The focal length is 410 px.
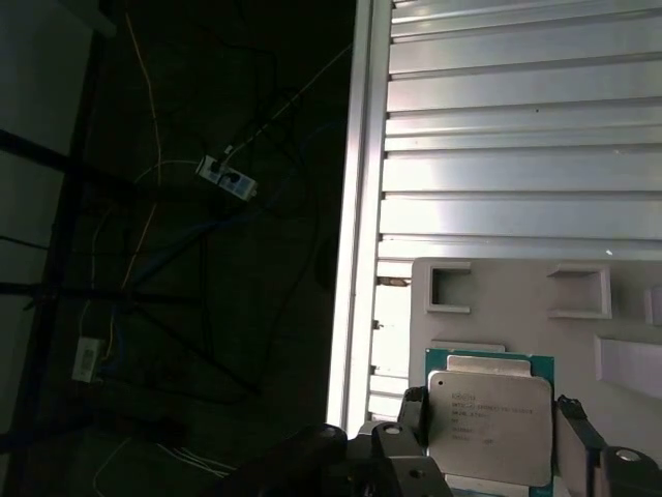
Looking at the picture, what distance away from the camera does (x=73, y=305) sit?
147.3 cm

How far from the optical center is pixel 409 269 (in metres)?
0.368

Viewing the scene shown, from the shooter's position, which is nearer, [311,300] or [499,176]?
[499,176]

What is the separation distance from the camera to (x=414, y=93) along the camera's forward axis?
39.3 centimetres

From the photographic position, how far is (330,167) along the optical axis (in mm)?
1285

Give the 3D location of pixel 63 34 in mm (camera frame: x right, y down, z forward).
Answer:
(-1002, -835, 1529)

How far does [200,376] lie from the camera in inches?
50.83

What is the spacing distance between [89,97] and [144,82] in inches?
9.85

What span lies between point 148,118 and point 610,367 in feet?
5.346

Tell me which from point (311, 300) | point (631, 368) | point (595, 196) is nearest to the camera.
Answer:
point (631, 368)

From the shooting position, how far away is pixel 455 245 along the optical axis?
1.184 ft

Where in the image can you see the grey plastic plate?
(516,301)

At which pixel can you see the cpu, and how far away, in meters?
(489,420), 0.149 meters

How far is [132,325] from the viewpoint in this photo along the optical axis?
1389 mm

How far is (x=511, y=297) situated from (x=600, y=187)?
11.7cm

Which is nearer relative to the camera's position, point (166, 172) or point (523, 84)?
point (523, 84)

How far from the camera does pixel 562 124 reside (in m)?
0.351

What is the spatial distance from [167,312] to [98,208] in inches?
20.07

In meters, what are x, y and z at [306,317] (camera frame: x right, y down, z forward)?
(-0.067, 0.182, 1.226)
